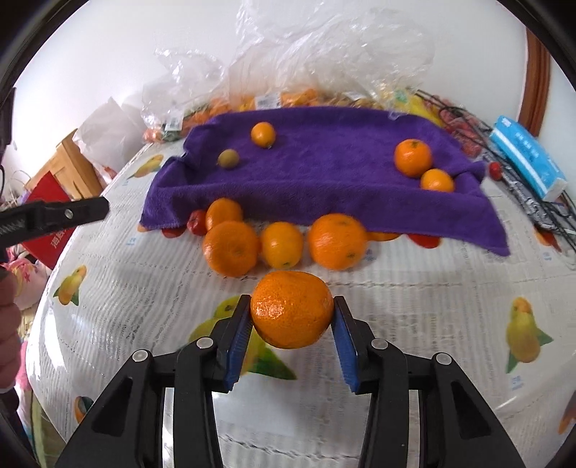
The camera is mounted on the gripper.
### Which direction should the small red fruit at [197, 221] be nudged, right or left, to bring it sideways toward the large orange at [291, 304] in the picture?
right

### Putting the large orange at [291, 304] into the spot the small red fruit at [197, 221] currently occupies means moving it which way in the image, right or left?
left

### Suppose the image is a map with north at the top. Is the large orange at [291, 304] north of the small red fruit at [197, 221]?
no

